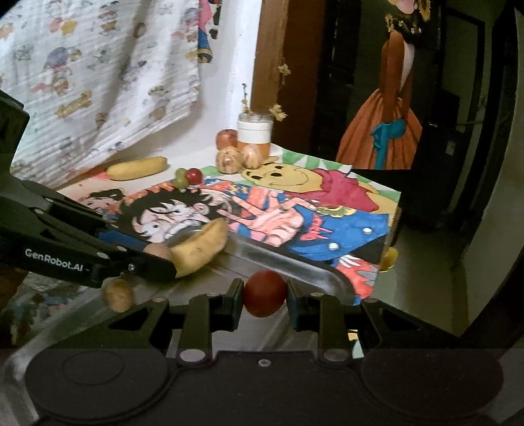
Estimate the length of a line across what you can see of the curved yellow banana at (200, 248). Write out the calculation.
Real size ≈ 3.2 cm
Opposite edges: (191, 235), (209, 262)
Size in pixels = √((209 - 191)² + (262 - 235)²) = 32 px
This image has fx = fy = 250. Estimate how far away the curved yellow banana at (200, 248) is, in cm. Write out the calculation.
Depth = focal length · real size / size in pixels = 250 · 3.2 / 32 = 25.0 cm
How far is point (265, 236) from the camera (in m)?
0.30
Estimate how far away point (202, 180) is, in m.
0.42
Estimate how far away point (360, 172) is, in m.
0.94
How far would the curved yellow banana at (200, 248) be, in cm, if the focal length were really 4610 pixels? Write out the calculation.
Depth = focal length · real size / size in pixels = 4610 · 3.2 / 32 = 461.0 cm
